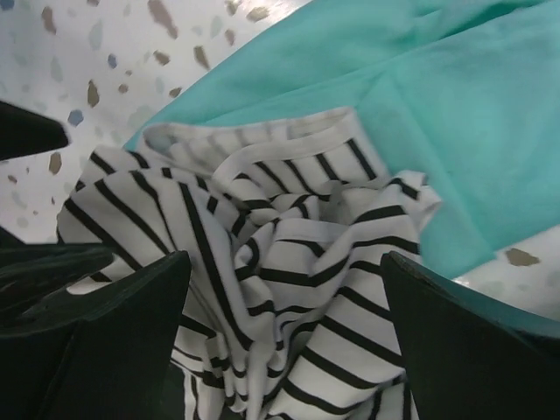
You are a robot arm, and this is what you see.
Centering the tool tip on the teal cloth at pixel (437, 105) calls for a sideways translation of 7.9 cm to the right.
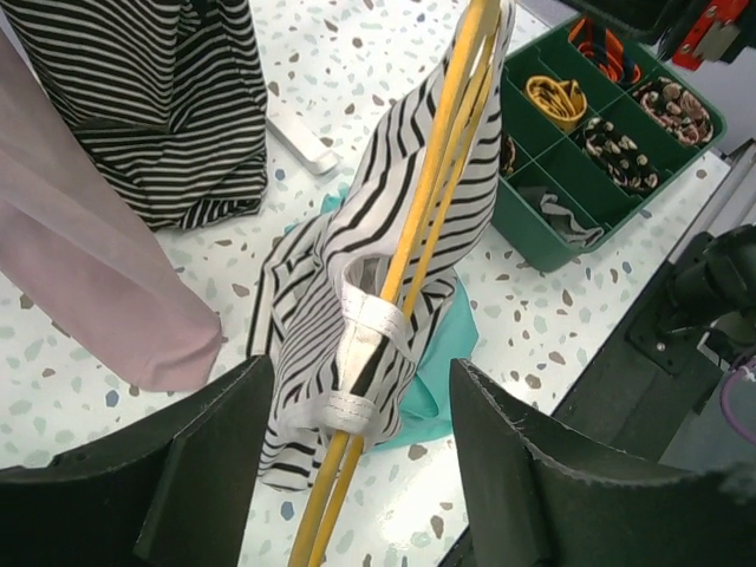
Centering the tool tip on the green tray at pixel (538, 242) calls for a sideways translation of 17.5 cm to the right.
